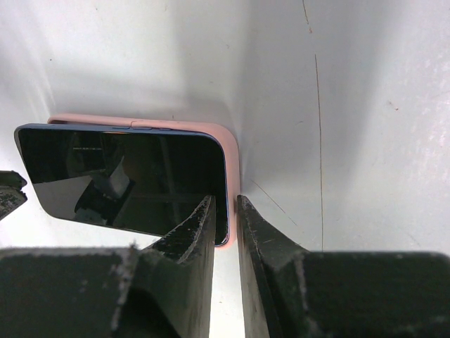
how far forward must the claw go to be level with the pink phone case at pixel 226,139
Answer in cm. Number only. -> 2
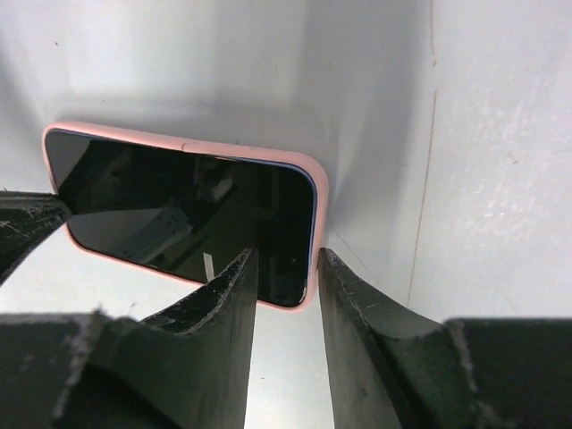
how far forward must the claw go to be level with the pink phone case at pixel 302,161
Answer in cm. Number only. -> 2
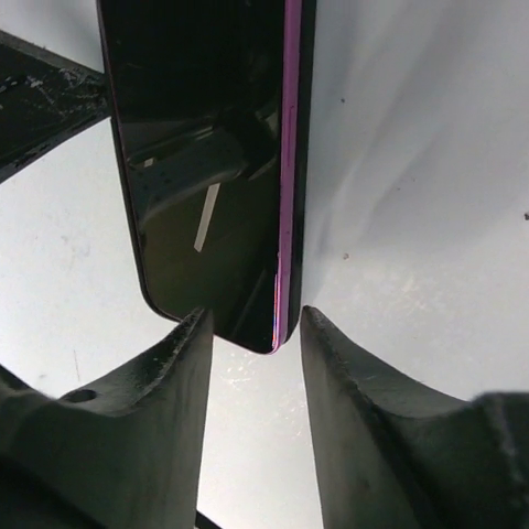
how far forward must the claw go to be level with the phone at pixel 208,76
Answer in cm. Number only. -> 6
